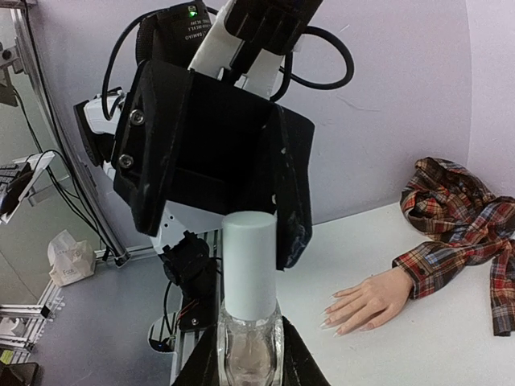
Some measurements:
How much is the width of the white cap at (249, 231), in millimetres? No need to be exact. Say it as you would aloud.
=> Fifteen millimetres
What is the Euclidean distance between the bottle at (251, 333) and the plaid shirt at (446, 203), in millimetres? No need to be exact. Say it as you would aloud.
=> Six hundred forty-five millimetres
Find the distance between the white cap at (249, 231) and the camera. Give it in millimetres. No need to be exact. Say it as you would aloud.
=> Seventy-four millimetres
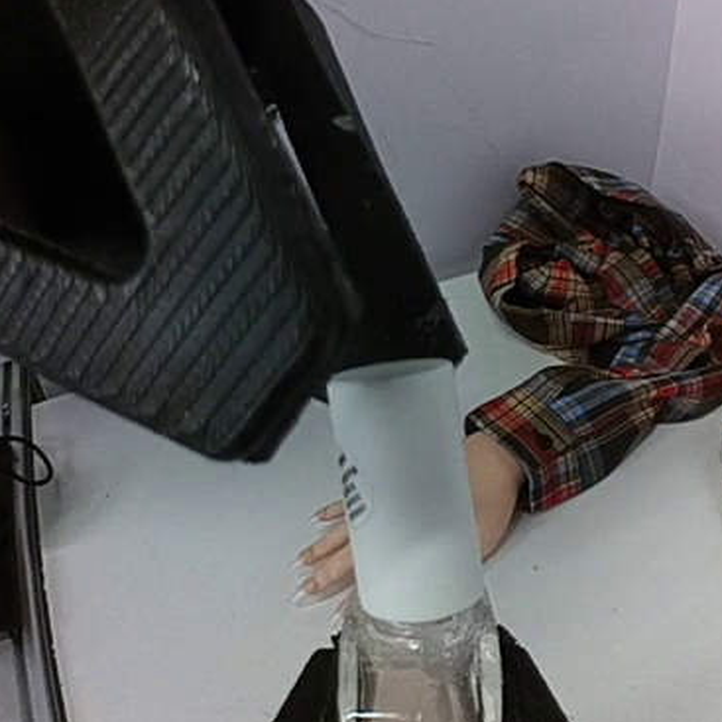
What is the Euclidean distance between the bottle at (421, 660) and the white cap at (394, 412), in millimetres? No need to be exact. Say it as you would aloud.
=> Thirty-two millimetres
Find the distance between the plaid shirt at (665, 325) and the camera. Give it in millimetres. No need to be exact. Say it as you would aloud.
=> Five hundred seventy-eight millimetres
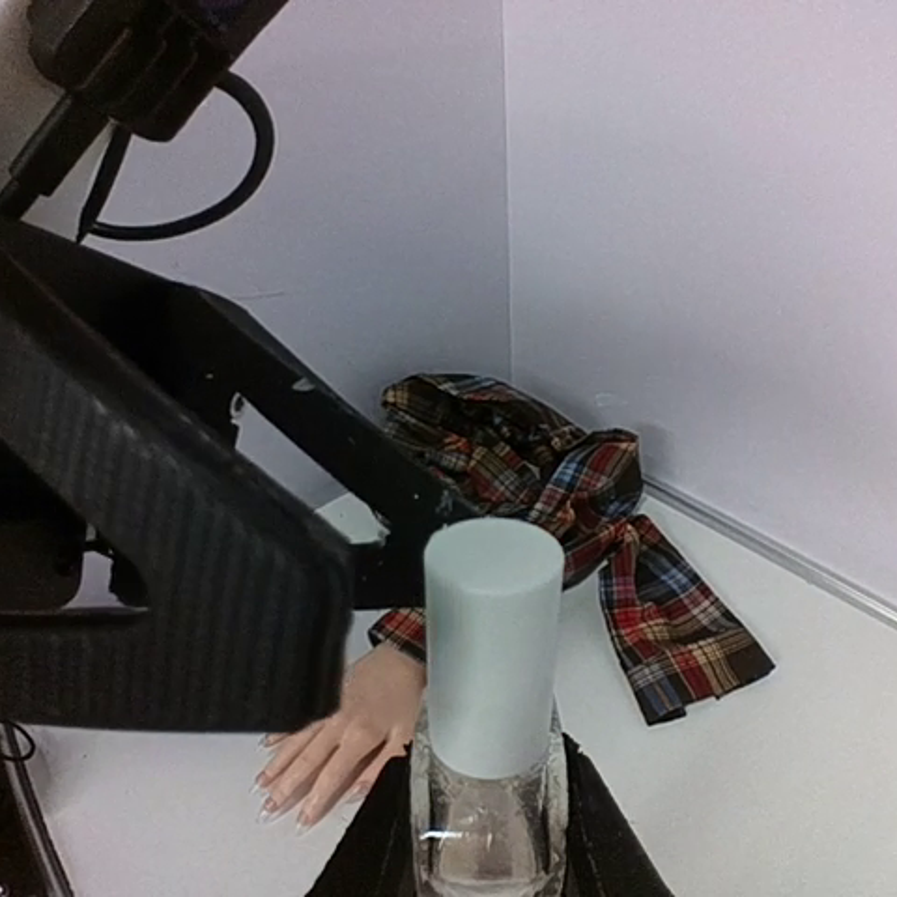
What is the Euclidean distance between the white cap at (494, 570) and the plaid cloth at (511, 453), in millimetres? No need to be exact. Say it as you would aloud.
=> Six hundred eight millimetres
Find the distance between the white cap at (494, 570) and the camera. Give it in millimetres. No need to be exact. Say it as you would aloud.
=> Sixty-six millimetres
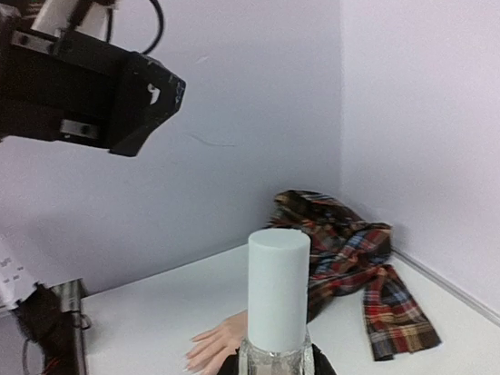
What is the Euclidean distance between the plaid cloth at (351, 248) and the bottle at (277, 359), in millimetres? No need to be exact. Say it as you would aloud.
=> Five hundred ninety-eight millimetres
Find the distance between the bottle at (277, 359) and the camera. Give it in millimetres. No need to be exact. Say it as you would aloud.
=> Seventy-eight millimetres
